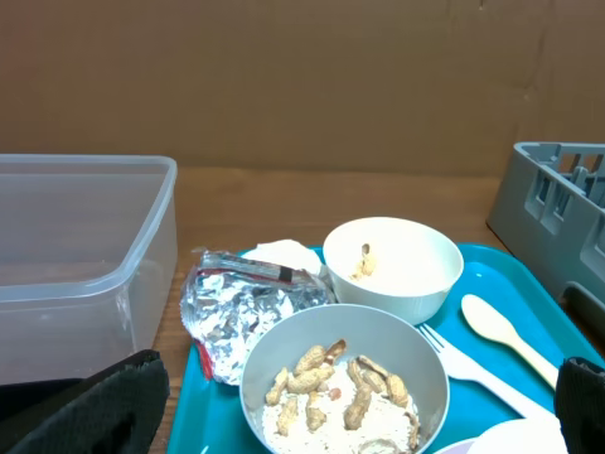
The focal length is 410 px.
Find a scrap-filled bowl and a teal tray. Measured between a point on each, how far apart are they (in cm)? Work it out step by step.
Scrap-filled bowl: at (380, 338), depth ≈ 28.5 cm
Teal tray: at (212, 428), depth ≈ 25.0 cm
Offset across the image ≈ 11.4 cm
Depth offset = 28.5 - 25.0 = 3.5 cm
Distance = √(offset across the image² + depth offset²) = √(11.4² + 3.5²) = 11.9 cm
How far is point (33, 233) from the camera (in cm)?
36.1
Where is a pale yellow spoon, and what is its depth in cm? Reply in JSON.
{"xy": [485, 320], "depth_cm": 34.0}
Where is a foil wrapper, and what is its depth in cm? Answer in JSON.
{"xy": [242, 294], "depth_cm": 29.0}
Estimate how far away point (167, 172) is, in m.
0.351
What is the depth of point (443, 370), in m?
0.244
